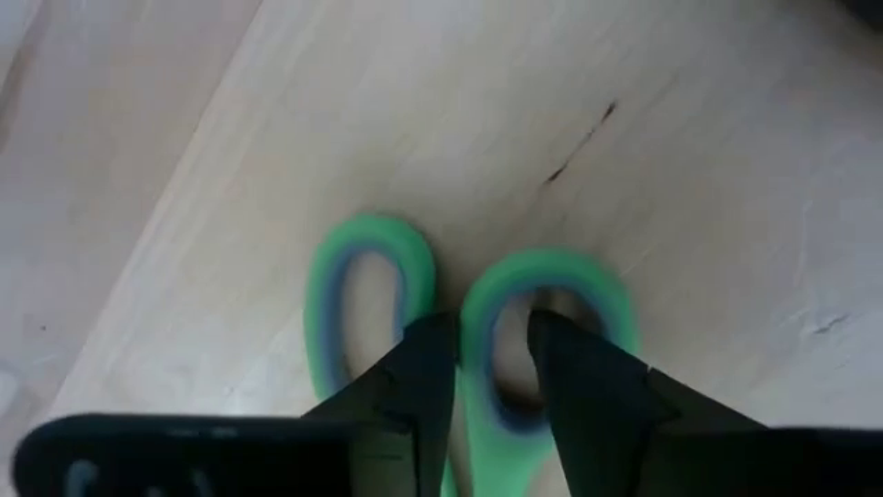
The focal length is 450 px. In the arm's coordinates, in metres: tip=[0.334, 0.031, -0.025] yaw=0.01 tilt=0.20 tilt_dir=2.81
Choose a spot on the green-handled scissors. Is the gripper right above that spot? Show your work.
Green-handled scissors: pixel (511, 435)
Going straight down, the gripper lands at: (486, 330)
Error right in the image ≈ 0.007 m
Error up in the image ≈ -0.019 m
Image right, in the arm's axes = (cos(yaw), sin(yaw)) = (cos(0.01), sin(0.01)) = (1.000, 0.010)
Image up, in the arm's axes = (-sin(yaw), cos(yaw)) = (-0.010, 1.000)
Move = error right × image right + error up × image up = 0.007 × (1.000, 0.010) + (-0.019) × (-0.010, 1.000) = (0.007, -0.019) m
New position = tip + move = (0.334, 0.031) + (0.007, -0.019) = (0.341, 0.012) m
Length of the move = √(0.007² + (-0.019)²) = 0.02025 m
Lined up (within 0.02 m)? 0.02025 ≥ 0.02, so no
